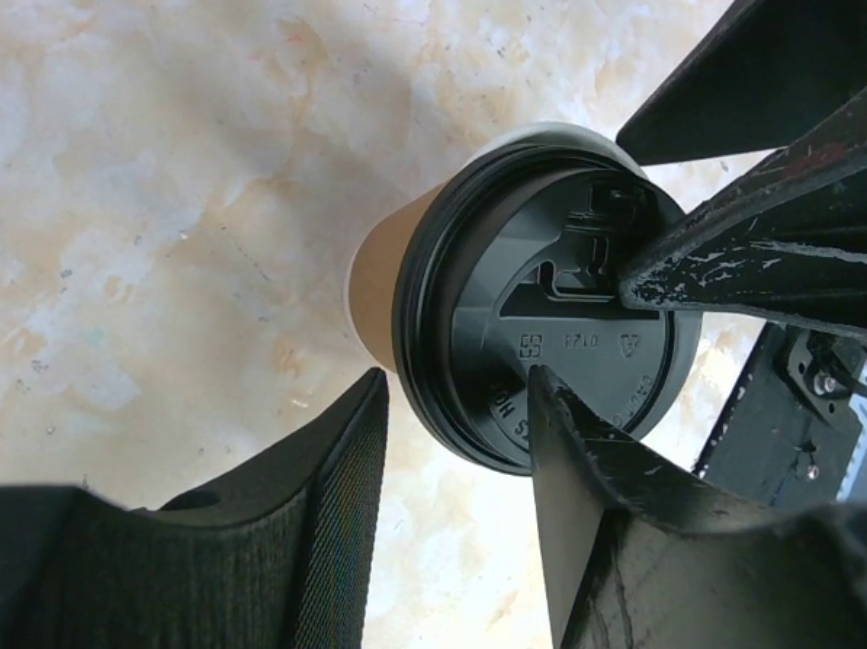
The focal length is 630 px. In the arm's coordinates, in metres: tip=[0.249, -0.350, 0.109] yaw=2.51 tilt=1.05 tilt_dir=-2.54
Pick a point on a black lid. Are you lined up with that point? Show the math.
Black lid: at (535, 224)
Spot straight below the gripper: (457, 382)
Gap right in the picture ≈ 0.010 m
Gap up in the picture ≈ 0.036 m
Picture right, in the arm's axes = (cos(yaw), sin(yaw)) = (cos(2.51), sin(2.51)) = (-0.807, 0.590)
Picture up, in the arm's axes = (-sin(yaw), cos(yaw)) = (-0.590, -0.807)
Move = gap right * picture right + gap up * picture up = 0.010 * (-0.807, 0.590) + 0.036 * (-0.590, -0.807) = (-0.029, -0.023) m
Target = tip + move = (0.249, -0.350) + (-0.029, -0.023) = (0.220, -0.373) m
Distance to move = sqrt((-0.029)^2 + (-0.023)^2) = 0.037 m
Lined up (within 0.02 m)? 0.037 >= 0.02, so no
